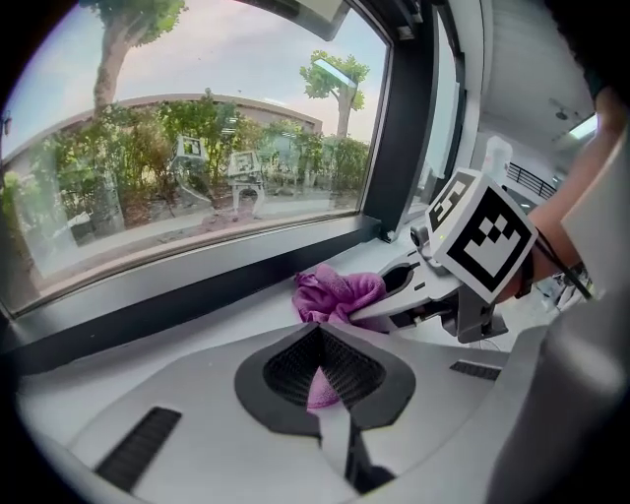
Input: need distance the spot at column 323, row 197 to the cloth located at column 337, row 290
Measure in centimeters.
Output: Approximately 24.5 cm
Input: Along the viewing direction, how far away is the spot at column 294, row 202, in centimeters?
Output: Approximately 29.4 cm
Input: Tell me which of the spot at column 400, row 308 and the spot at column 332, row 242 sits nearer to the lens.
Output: The spot at column 400, row 308
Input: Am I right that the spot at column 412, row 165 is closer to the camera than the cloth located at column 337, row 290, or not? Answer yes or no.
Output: No
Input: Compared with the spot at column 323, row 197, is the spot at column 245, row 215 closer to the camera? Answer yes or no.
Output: Yes
